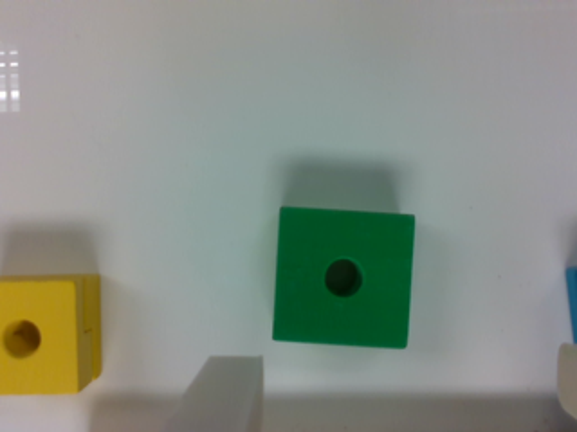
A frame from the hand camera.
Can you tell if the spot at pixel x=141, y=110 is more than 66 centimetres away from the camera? no
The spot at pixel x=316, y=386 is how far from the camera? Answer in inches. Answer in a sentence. The spot at pixel x=316, y=386 appears at a camera distance of 10.8 inches.
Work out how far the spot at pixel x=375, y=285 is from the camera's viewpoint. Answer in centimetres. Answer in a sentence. The spot at pixel x=375, y=285 sits 24.3 centimetres from the camera.
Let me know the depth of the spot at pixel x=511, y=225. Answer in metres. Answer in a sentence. The estimated depth of the spot at pixel x=511, y=225 from the camera is 0.272 metres.
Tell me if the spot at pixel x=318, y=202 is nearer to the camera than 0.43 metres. yes
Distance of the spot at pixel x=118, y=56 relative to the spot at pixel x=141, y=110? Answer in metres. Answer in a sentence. The direct distance between the spot at pixel x=141, y=110 and the spot at pixel x=118, y=56 works out to 0.028 metres.
